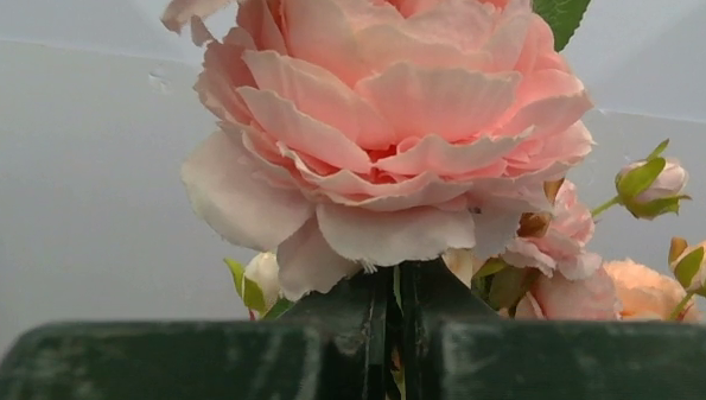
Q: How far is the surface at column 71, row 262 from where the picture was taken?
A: The depth of the surface at column 71, row 262 is 28.0 in.
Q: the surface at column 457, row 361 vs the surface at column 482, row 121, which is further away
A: Out of the surface at column 457, row 361 and the surface at column 482, row 121, the one further from the camera is the surface at column 482, row 121.
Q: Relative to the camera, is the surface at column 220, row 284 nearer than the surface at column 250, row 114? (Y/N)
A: N
